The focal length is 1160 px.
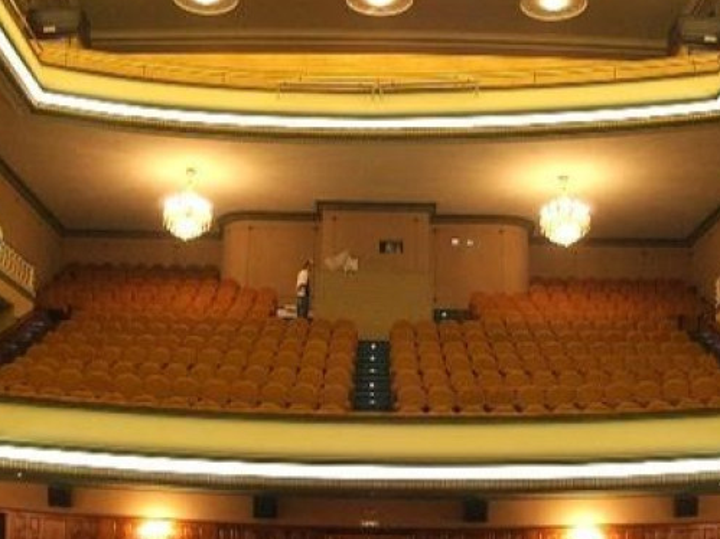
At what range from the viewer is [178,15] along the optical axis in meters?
16.8

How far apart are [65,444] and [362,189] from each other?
7487 mm

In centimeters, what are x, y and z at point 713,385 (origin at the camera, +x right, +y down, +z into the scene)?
(413, 136, 1345)

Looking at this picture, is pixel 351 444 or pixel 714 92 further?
pixel 714 92

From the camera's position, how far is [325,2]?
16306 millimetres

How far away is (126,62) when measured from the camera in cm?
1605

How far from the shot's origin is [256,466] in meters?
12.1

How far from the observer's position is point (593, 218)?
63.2ft

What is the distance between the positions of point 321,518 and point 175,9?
7581 millimetres

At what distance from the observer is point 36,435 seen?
12041mm

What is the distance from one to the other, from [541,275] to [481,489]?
8.64 m

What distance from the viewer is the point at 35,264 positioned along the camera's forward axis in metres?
19.0

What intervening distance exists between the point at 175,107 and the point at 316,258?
175 inches

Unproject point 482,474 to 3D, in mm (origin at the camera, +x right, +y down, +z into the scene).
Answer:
(1276, 2140, 12000)

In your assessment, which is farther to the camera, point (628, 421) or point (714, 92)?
point (714, 92)

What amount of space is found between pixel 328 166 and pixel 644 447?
698 centimetres

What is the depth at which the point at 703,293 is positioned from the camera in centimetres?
1946

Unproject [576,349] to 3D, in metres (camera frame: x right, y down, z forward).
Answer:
(2.95, 1.09, 15.73)

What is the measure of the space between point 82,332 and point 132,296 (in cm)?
288

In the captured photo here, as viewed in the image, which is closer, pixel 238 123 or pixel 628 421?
pixel 628 421

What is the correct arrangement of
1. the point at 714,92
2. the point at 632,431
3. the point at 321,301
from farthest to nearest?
the point at 321,301 > the point at 714,92 > the point at 632,431

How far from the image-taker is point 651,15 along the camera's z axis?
1640 centimetres

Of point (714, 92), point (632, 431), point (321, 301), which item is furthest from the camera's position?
point (321, 301)
